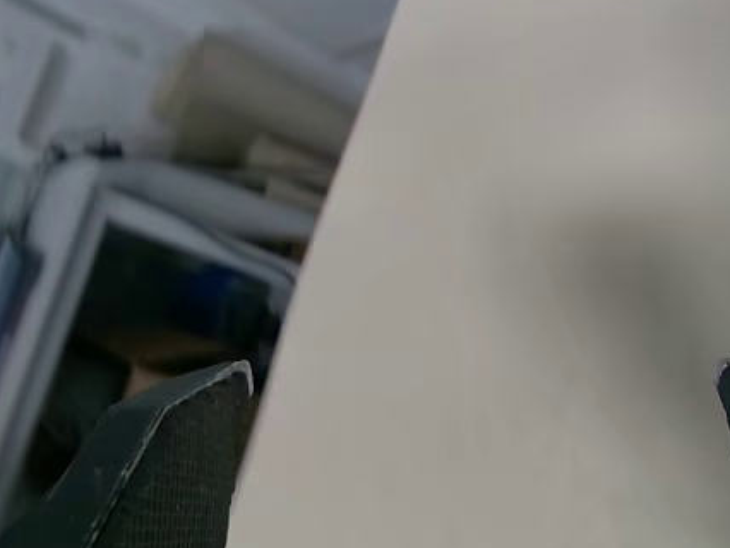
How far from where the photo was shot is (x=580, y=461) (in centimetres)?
15.1

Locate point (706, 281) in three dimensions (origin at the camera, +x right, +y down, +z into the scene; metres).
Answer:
(0.074, 0.002, 0.141)

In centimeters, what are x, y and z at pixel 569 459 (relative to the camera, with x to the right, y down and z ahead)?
(4.8, 4.4, 15.3)

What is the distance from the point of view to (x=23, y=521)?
64 millimetres

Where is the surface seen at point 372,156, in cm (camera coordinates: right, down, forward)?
(0.4, -4.7, 28.1)

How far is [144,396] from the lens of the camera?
83 mm

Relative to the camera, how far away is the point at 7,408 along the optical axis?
3.119 feet

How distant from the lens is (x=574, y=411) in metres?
0.157

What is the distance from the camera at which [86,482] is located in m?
0.067

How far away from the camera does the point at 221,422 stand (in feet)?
0.302

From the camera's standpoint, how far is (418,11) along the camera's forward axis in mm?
295

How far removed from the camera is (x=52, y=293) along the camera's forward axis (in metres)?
1.024
